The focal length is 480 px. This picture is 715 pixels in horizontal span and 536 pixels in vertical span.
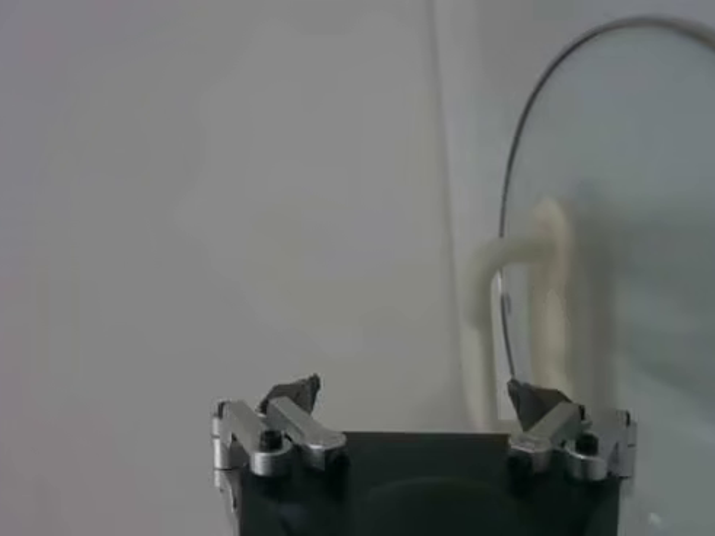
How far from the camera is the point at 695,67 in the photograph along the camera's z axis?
6.13 inches

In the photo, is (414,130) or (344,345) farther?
(344,345)

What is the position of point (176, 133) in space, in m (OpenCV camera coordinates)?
(-0.203, -0.152, 0.560)

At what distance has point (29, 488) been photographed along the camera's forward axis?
2.123 feet

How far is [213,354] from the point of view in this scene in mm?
608

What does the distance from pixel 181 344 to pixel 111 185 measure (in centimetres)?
20.2

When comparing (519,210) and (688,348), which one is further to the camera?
(519,210)

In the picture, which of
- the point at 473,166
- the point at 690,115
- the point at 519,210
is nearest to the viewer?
the point at 690,115

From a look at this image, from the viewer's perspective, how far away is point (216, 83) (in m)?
0.548

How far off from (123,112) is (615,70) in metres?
0.524

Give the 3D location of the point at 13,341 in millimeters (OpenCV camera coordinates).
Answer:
(-414, 89, 610)

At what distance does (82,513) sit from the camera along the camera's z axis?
0.654 metres

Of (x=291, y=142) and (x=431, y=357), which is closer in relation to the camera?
(x=291, y=142)

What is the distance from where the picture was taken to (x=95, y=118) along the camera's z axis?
55.9cm

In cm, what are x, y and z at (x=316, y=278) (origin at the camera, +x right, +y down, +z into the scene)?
(-4.8, 1.3, 58.6)

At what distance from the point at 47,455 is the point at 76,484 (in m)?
0.053

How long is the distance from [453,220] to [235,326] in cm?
29.4

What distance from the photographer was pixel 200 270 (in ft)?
1.929

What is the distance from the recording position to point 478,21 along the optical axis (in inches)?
14.67

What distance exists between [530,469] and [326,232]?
45.2cm

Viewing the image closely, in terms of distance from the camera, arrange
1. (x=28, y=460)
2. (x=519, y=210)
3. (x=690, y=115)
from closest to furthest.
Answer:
(x=690, y=115)
(x=519, y=210)
(x=28, y=460)

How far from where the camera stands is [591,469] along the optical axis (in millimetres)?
138

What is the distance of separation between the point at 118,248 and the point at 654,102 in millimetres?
570
